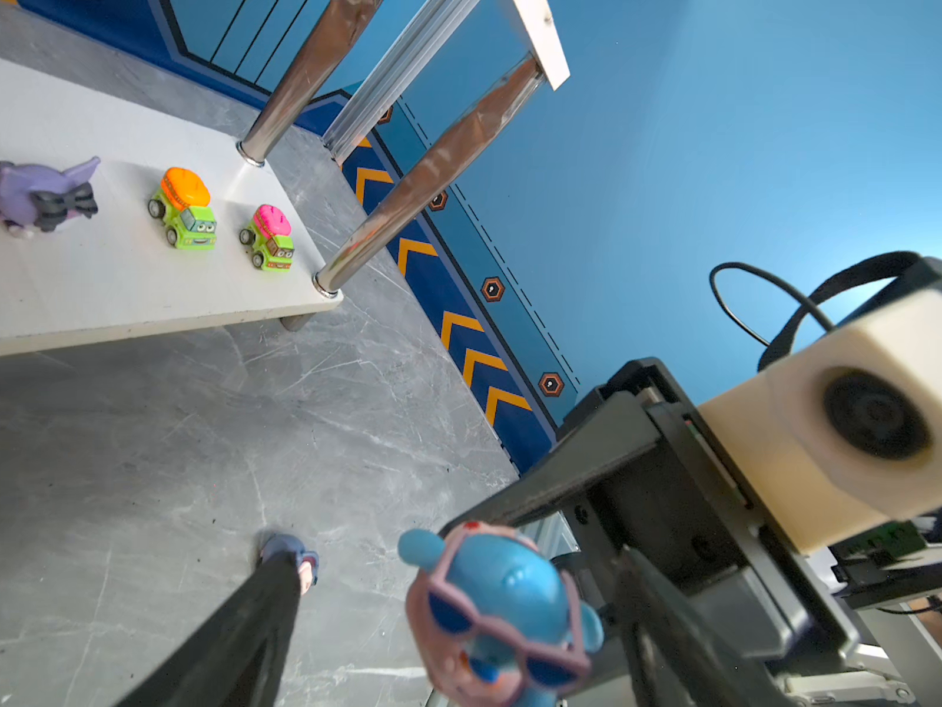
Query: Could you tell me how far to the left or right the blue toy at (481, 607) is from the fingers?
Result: Right: 0.004 meters
